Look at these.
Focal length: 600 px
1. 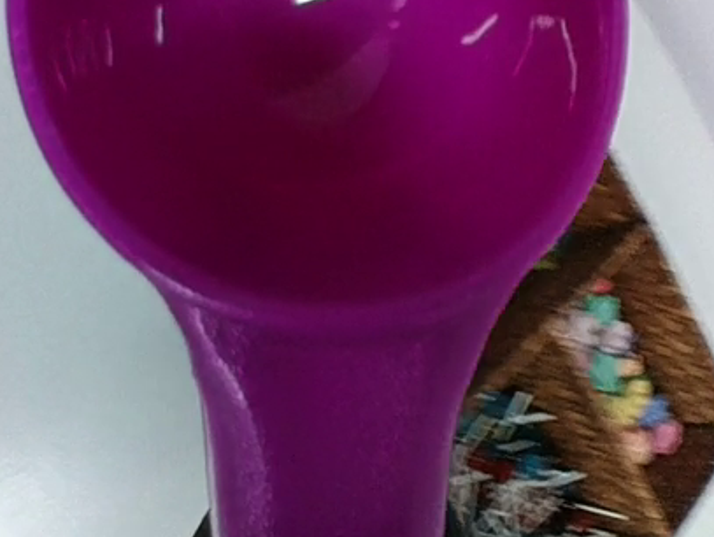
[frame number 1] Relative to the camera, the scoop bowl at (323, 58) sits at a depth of 8 cm.
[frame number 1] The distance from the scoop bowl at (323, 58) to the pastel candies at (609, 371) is 30 cm.
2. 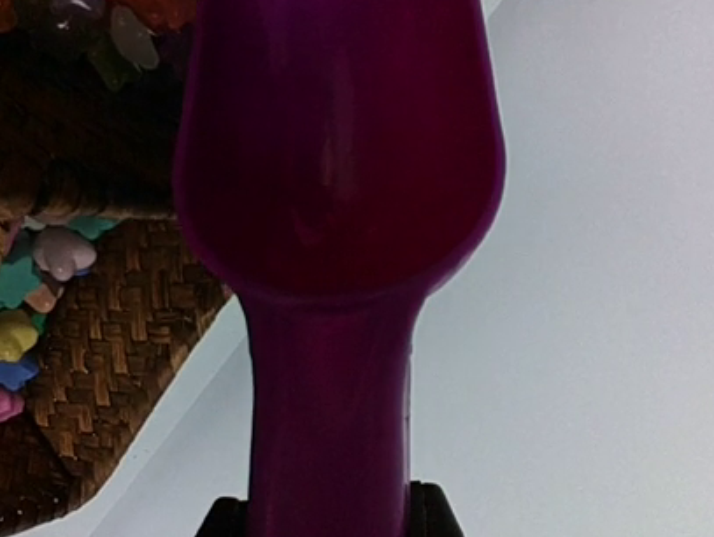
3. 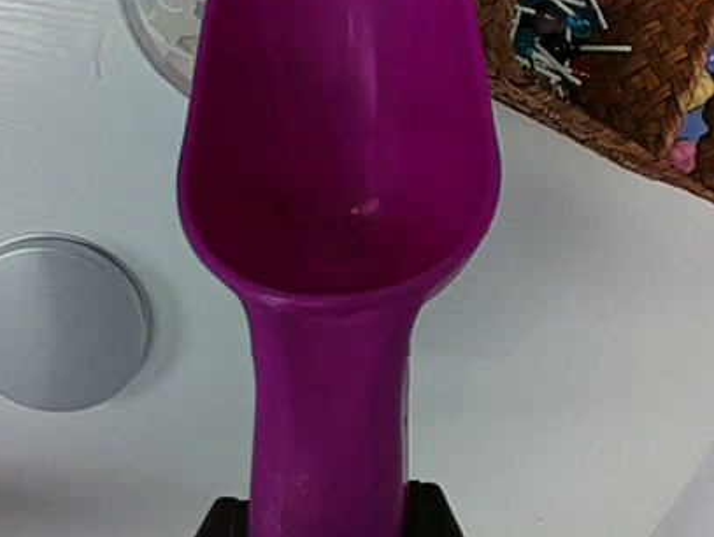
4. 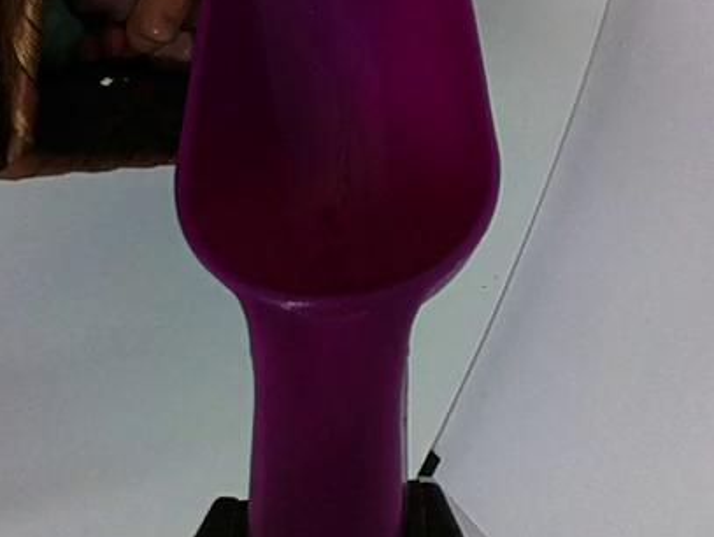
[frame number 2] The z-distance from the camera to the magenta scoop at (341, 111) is 11 cm.
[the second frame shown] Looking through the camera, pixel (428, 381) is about 44 cm away.
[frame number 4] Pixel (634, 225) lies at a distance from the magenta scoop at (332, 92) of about 35 cm.
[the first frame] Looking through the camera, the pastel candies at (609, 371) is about 33 cm away.
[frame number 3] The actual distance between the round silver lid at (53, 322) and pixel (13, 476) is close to 11 cm.
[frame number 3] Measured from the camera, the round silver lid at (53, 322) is 24 cm away.
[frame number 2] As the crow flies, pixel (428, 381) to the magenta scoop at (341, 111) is 35 cm.
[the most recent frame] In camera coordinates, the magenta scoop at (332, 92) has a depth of 11 cm.
